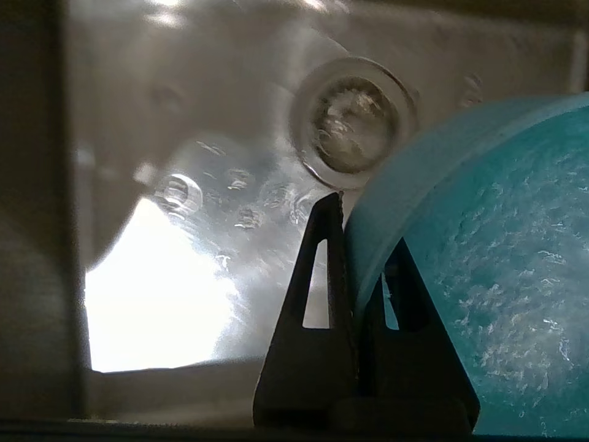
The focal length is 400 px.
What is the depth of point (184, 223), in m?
0.334
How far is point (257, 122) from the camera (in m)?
0.335
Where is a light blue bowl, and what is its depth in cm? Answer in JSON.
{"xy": [550, 177], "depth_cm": 13.6}
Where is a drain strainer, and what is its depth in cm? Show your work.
Position in the image: (353, 114)
Edges: (305, 165), (388, 73)
Size in the image = sqrt((388 - 305)^2 + (165 - 73)^2) = 124 px
True size ≈ 11.3 cm
Distance = focal length * true size / size in the image = 400 * 11.3 / 124 = 36.5 cm
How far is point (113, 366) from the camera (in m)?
0.337
